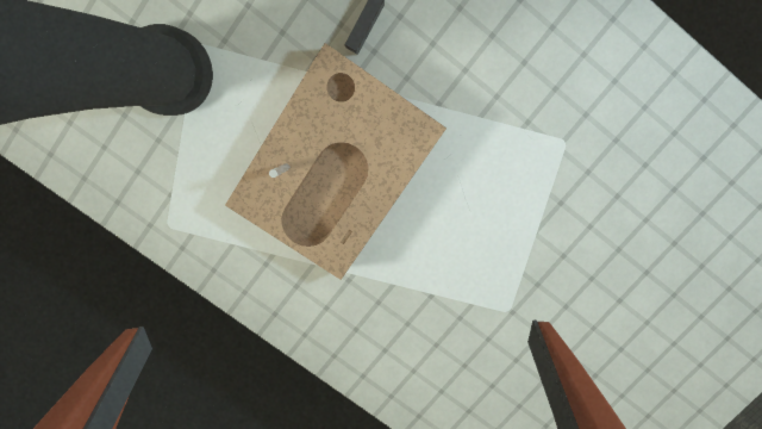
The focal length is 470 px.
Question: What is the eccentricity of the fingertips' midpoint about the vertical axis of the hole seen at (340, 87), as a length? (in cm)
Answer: roughly 9.0 centimetres

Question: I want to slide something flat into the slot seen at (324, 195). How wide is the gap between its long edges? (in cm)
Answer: roughly 5.3 centimetres

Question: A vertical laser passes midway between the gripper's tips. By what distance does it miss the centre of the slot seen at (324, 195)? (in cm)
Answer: roughly 5.7 centimetres

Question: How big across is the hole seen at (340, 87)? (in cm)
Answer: roughly 2.7 centimetres

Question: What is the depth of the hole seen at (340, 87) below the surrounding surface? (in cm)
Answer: roughly 1.9 centimetres

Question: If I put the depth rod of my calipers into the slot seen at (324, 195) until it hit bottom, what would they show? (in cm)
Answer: roughly 2.7 centimetres

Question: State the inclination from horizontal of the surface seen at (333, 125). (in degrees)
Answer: roughly 0 degrees

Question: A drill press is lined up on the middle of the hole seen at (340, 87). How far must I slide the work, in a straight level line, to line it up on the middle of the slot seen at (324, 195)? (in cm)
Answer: roughly 10.8 centimetres

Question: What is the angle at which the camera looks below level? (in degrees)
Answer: roughly 78 degrees

